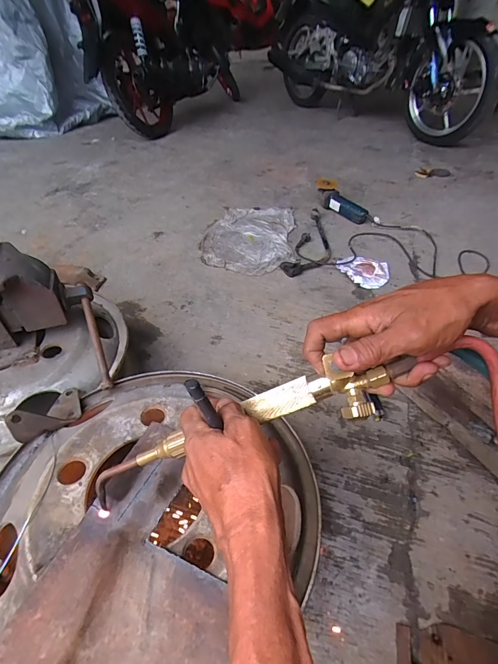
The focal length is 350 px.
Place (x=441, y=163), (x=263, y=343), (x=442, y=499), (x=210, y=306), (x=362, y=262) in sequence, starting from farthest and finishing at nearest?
(x=441, y=163)
(x=362, y=262)
(x=210, y=306)
(x=263, y=343)
(x=442, y=499)

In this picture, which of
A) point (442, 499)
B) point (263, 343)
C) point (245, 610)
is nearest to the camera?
point (245, 610)

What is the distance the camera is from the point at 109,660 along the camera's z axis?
32.2 cm

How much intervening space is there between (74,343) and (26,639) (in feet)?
1.435

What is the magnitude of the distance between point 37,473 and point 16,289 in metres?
0.288

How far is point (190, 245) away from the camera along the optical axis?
135.5 centimetres

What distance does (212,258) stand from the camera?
127.5 centimetres

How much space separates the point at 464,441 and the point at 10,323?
0.880 metres

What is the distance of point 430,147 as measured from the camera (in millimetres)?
2379

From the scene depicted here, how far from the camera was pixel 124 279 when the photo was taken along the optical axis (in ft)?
3.859

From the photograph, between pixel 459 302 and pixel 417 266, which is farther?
pixel 417 266

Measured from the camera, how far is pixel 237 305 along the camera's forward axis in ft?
3.512

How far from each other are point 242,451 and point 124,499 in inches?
9.61

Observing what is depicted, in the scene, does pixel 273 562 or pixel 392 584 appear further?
pixel 392 584

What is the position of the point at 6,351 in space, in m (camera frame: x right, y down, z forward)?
(-0.435, 0.034, 0.630)

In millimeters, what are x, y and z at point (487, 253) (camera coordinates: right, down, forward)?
(880, -291, 1296)

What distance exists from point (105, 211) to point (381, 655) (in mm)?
1721

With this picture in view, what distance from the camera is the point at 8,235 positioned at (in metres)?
1.461

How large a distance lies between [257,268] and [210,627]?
101.9 cm

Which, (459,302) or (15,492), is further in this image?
(15,492)

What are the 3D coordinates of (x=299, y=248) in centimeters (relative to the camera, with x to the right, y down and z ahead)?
(18.9, -31.0, 130.5)

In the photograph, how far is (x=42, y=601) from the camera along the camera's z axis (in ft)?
1.152

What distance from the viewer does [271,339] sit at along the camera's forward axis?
3.130 feet
